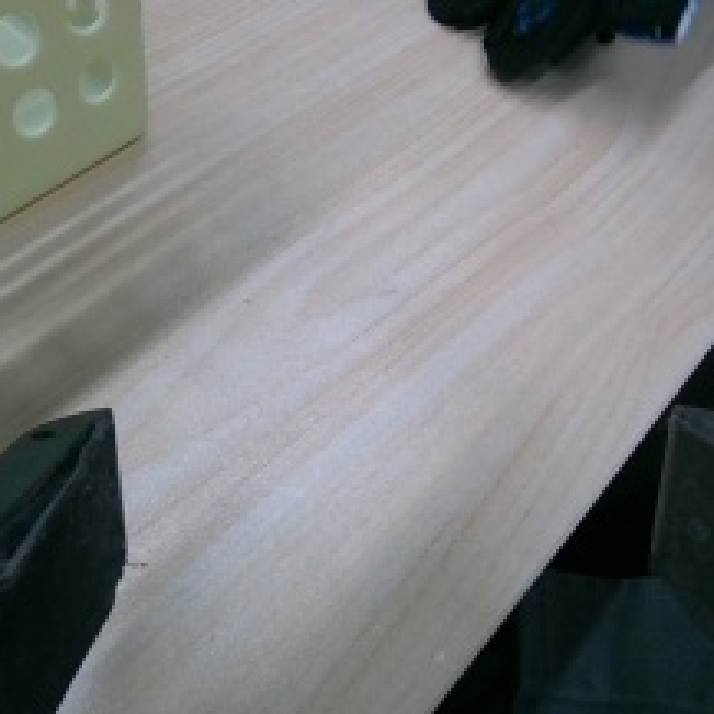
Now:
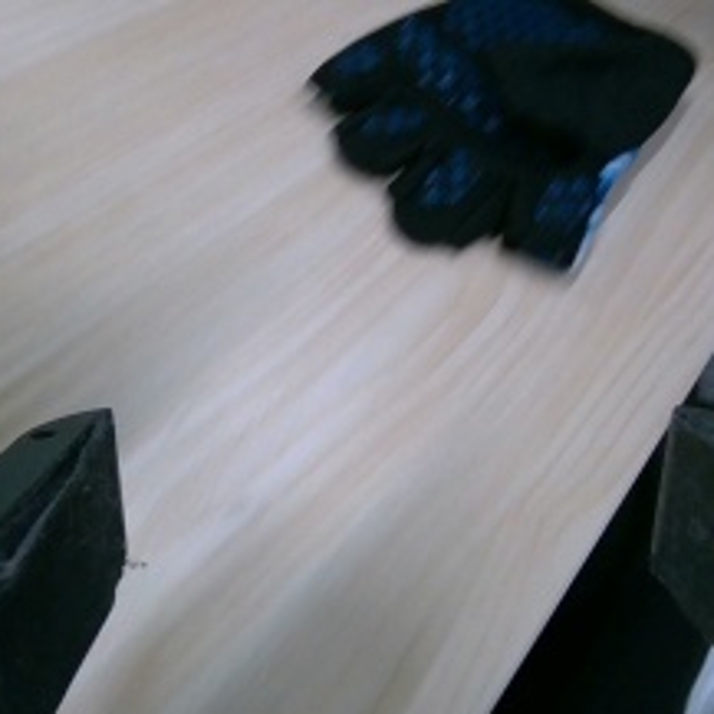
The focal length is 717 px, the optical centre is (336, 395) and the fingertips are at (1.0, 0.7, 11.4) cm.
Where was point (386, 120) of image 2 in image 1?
out of view
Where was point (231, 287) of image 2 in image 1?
[366, 122]
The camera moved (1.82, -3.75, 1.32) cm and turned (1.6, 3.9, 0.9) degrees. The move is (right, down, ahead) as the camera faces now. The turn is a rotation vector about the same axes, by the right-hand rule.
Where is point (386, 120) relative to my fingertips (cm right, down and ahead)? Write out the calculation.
Match in image 1: out of view, so can't triangulate
Depth by eye ≈ 20.0 cm
Right of the camera = (x - centre x) · depth / focal length = (386 - 336) · 20.0 / 717 = 1.4 cm
Down from the camera = (y - centre y) · depth / focal length = (120 - 395) · 20.0 / 717 = -7.7 cm
Offset = (right, down, depth) - fingertips = (1.4, -7.7, 20.0) - (1.0, 0.7, 11.4) = (0.4, -8.4, 8.6) cm
Is that point where the fingertips would close? no
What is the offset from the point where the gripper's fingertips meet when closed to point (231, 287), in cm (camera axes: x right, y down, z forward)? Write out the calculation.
Match in image 1: (366, 122)
Lens distortion: small
Corrected for the turn = (366, 122) rotated by (-1.6, -3.9, -0.9) degrees = (313, 145)
Disparity in y = 145 - 287 = -142 px
Pixels from centre = 145 - 395 = -250 px
Depth = (focal length · move down - pixels from centre · move ahead) / disparity = (717 · (-3.75) - (-250) · 1.32) / (-142) = (-2688.75 - (-330)) / (-142) = -2358.75 / (-142) = 16.6 cm
Right of the camera = (x - centre x) · depth / focal length = (231 - 336) · 16.6 / 717 = -2.4 cm
Down from the camera = (y - centre y) · depth / focal length = (287 - 395) · 16.6 / 717 = -2.5 cm
Offset = (right, down, depth) - fingertips = (-2.4, -2.5, 16.6) - (1.0, 0.7, 11.4) = (-3.4, -3.2, 5.2) cm
Is that point where the fingertips would close? no
